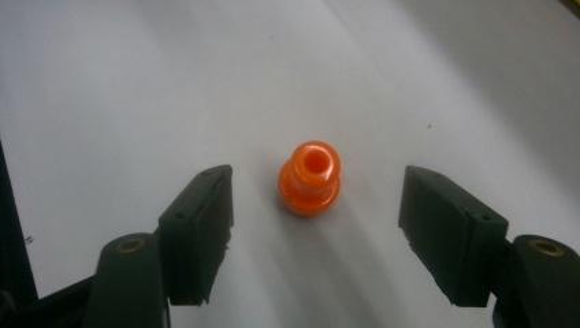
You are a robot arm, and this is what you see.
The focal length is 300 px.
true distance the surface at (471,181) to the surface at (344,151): 6 centimetres
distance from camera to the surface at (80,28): 17 centimetres
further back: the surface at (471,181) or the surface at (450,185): The surface at (471,181)
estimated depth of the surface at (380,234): 13 centimetres
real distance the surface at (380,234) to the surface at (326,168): 5 centimetres
